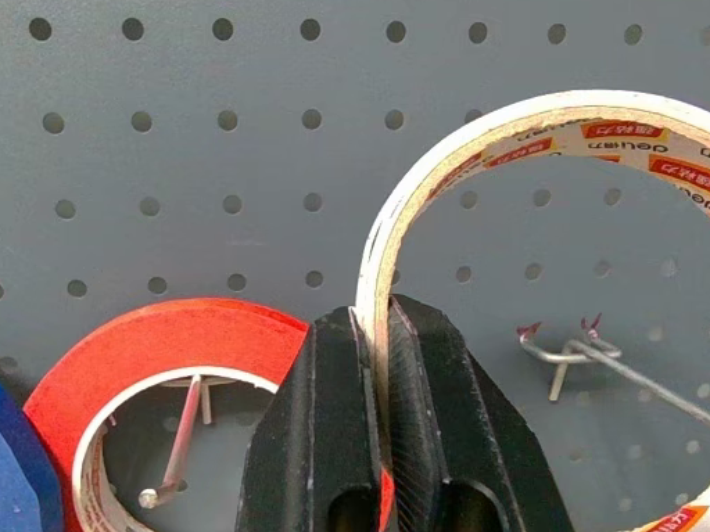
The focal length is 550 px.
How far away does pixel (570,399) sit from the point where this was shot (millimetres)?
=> About 192mm.
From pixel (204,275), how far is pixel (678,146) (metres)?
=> About 0.120m.
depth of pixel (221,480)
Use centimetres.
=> About 17.6cm.
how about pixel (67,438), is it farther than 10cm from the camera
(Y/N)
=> Y.
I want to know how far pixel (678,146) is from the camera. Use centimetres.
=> About 9.7cm.
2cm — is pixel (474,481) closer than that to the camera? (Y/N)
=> N.
